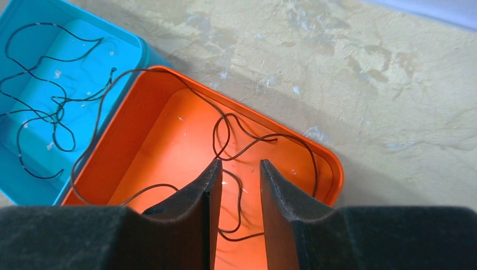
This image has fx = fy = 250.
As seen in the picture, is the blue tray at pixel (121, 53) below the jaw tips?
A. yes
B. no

B. no

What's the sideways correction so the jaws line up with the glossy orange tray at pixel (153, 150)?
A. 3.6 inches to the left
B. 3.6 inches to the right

A. 3.6 inches to the left

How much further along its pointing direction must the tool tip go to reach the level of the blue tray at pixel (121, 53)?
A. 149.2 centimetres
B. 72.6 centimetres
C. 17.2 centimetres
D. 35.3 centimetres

C. 17.2 centimetres

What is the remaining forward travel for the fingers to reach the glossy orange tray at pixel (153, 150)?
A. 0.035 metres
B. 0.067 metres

B. 0.067 metres

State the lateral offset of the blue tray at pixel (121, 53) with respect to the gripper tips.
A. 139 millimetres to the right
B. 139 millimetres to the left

B. 139 millimetres to the left

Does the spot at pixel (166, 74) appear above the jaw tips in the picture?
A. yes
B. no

A. yes

